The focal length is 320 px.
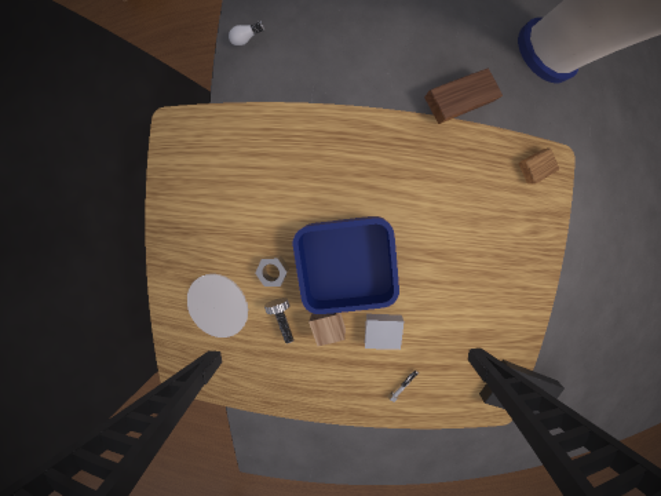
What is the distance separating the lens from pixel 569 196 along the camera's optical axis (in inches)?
12.55

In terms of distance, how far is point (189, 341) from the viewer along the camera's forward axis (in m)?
0.393

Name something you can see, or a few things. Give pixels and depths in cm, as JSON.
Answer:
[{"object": "nut", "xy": [266, 276], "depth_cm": 35.8}, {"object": "tray", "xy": [347, 265], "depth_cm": 35.4}, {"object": "bolt", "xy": [282, 320], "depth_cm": 35.6}, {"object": "coaster", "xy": [218, 305], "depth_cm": 37.5}, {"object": "block", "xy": [328, 328], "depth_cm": 33.8}]

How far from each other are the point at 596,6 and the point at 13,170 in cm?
73.9

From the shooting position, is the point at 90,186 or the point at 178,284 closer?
the point at 178,284

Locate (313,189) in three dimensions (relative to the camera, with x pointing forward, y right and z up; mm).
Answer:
(345, -19, 65)

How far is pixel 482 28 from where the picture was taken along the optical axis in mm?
292

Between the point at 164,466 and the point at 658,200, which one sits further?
the point at 164,466

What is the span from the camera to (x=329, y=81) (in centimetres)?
32.2

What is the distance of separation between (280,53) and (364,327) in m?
0.342

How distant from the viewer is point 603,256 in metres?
0.327

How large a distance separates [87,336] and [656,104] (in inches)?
43.74

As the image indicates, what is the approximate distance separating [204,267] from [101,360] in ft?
1.383

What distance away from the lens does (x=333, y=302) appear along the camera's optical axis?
35.2 centimetres

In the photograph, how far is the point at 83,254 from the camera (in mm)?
487

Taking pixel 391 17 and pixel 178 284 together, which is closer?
pixel 391 17

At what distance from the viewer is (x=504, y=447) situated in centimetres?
39.2

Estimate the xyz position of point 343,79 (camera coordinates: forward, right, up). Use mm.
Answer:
(321, 14, 189)
